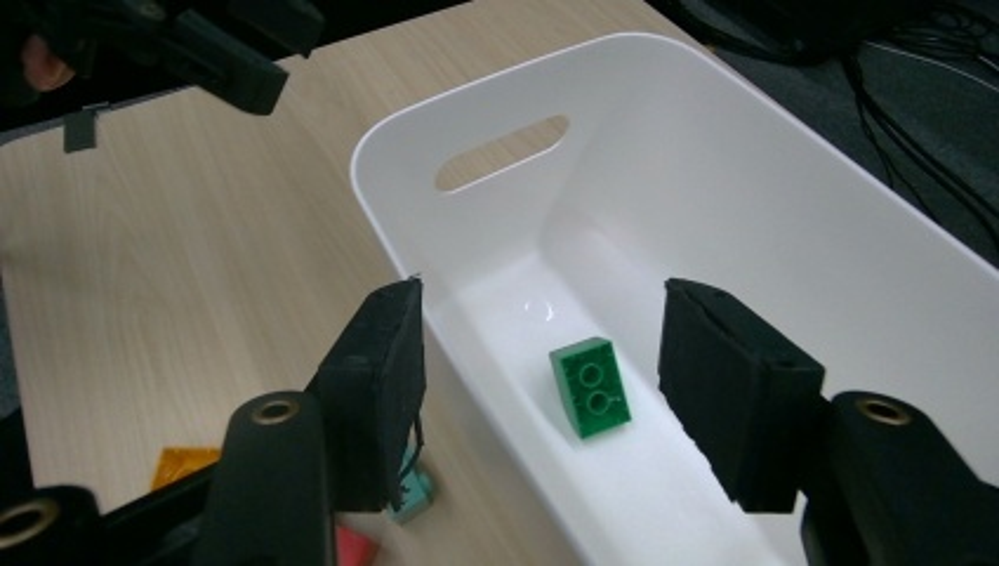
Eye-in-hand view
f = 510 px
In this image, is the green brick at (585, 364) narrower than 2 centimetres?
(A) Yes
(B) No

B

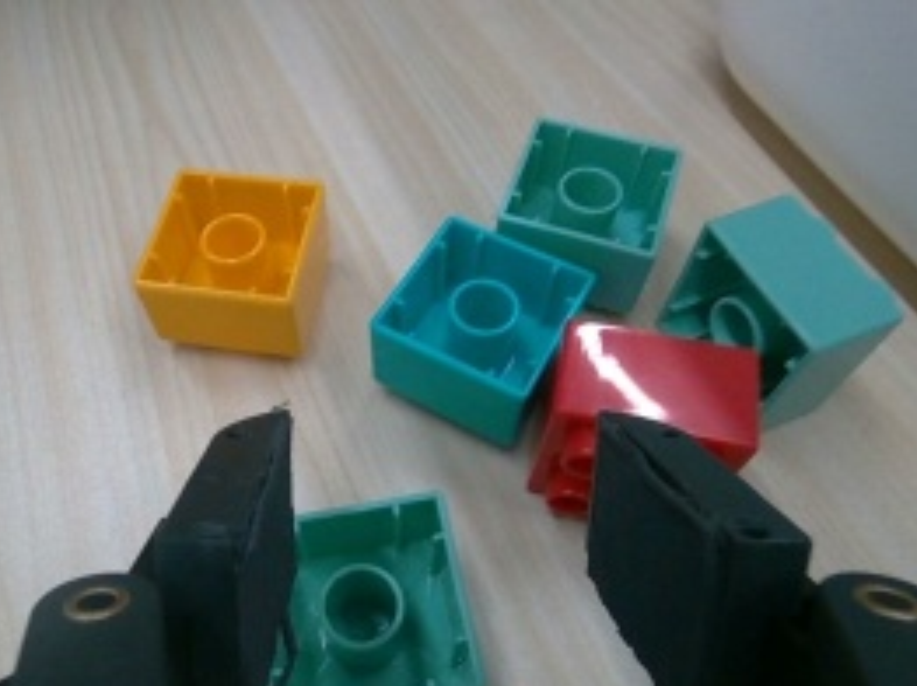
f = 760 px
In this image, is the orange block at (232, 271) narrower than 5 centimetres?
(A) Yes
(B) No

A

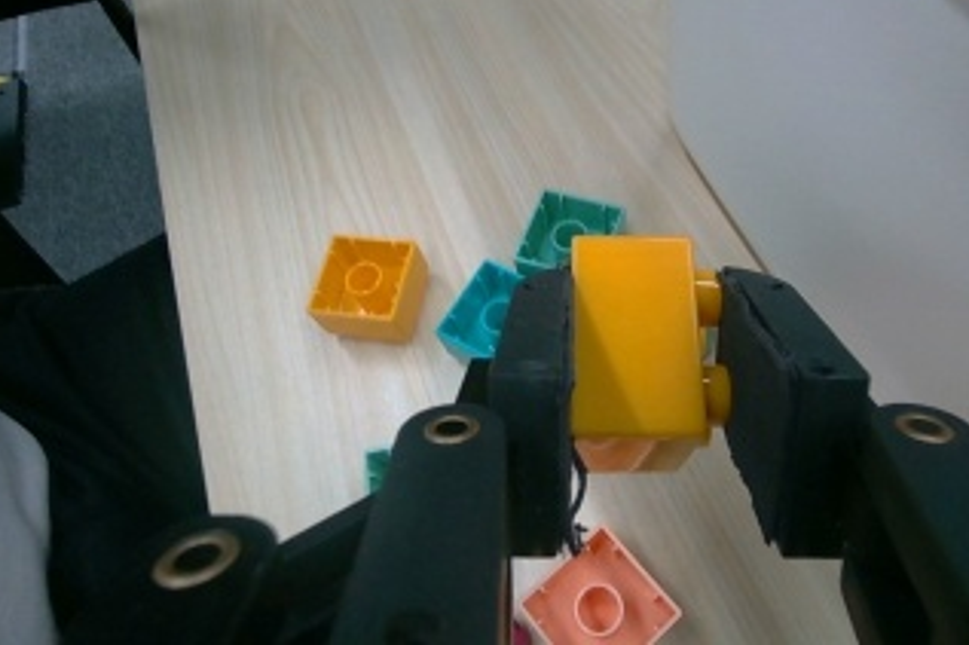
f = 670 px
In this image, is the orange plastic building block at (371, 285) narrower than 2 centimetres?
(A) Yes
(B) No

B

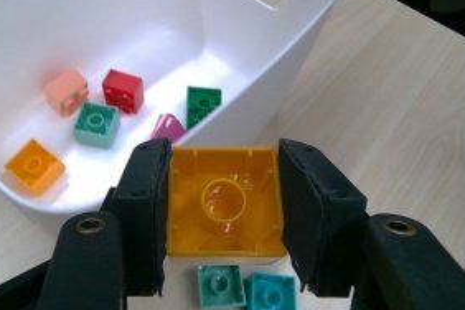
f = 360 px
In this image, is the turquoise brick at (96, 127) narrower than 1.5 centimetres?
(A) Yes
(B) No

B

